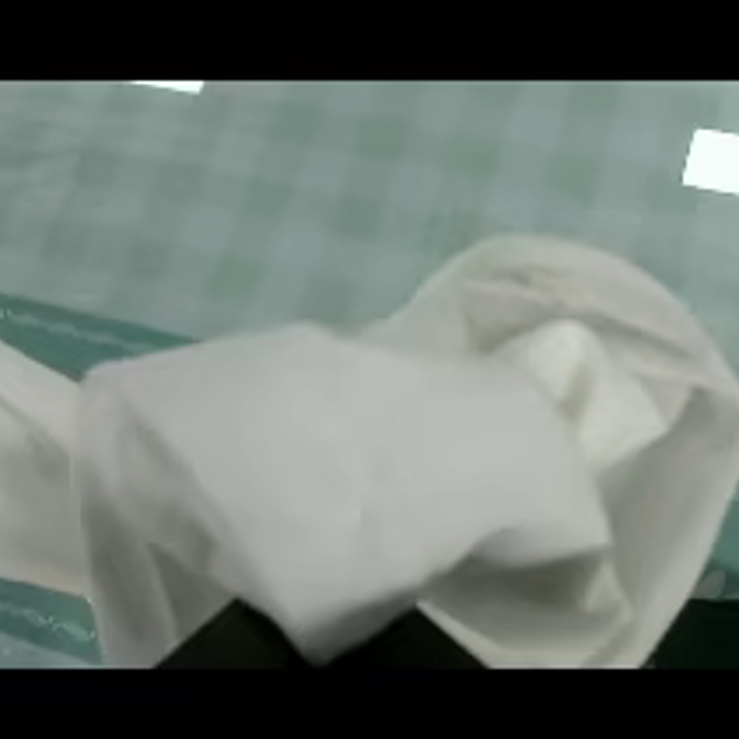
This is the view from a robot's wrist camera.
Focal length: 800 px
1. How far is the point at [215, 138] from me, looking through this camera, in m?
It's 0.701 m away.
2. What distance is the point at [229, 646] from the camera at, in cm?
It's about 13.3 cm away.
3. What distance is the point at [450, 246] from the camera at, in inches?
Maybe 25.6 in.
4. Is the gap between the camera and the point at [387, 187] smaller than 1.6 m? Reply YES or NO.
YES
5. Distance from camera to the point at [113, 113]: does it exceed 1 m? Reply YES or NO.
NO
